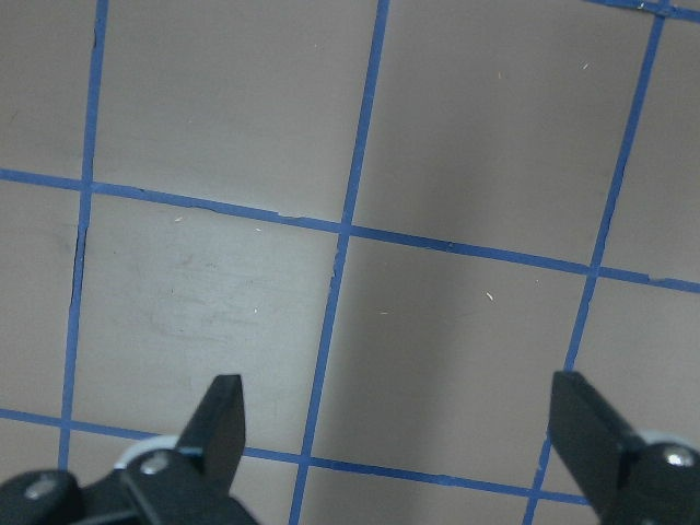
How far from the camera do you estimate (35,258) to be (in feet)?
1.561

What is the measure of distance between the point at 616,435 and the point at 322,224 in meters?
0.383

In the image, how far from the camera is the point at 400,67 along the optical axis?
45.2 centimetres

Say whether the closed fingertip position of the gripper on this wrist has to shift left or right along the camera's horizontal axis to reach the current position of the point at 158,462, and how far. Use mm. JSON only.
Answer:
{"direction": "left", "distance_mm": 51}

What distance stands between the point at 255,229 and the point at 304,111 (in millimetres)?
116

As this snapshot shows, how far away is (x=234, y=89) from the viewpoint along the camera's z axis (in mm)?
453

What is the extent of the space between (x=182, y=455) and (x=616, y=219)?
471 mm

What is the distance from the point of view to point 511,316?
493 mm

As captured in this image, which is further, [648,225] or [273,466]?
[273,466]

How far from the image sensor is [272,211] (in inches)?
18.59

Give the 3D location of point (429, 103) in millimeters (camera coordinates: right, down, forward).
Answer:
(63, -141, 458)

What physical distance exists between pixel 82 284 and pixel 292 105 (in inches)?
10.19

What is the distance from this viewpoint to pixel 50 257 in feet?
1.561

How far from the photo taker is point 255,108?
0.456 m

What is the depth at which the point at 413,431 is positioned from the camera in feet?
1.679

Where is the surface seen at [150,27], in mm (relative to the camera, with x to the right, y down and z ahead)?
(-181, -203, 443)

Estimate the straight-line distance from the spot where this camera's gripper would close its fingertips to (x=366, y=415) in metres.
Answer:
0.367

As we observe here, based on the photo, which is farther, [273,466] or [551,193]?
[273,466]

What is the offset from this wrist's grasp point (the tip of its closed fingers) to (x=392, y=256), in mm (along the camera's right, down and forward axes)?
(20, -43, 322)

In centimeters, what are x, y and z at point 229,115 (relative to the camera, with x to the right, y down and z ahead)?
(-11.6, -13.0, 45.7)

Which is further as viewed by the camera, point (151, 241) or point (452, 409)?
point (452, 409)

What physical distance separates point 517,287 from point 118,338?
385mm

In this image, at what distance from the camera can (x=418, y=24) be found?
0.446m

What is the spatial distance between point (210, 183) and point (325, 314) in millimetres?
162

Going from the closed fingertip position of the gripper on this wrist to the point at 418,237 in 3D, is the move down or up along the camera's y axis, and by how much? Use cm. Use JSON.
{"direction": "up", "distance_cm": 6.0}
